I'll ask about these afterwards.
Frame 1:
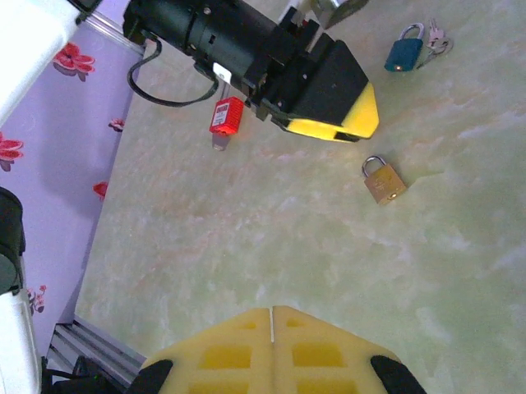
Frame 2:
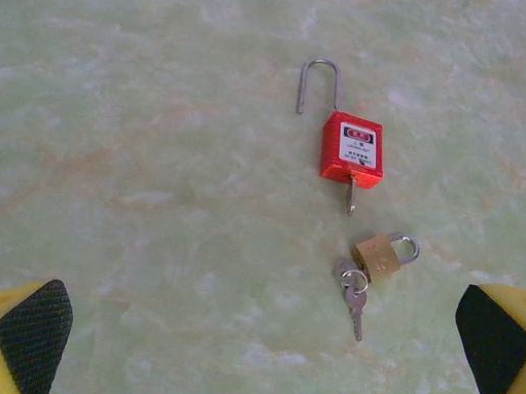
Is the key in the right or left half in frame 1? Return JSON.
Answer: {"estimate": "right"}
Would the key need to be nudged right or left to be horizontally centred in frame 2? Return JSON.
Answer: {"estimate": "left"}
